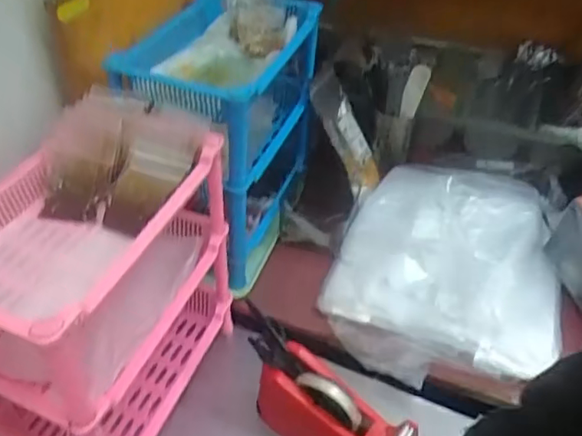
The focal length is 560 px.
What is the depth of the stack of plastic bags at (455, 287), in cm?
83.2
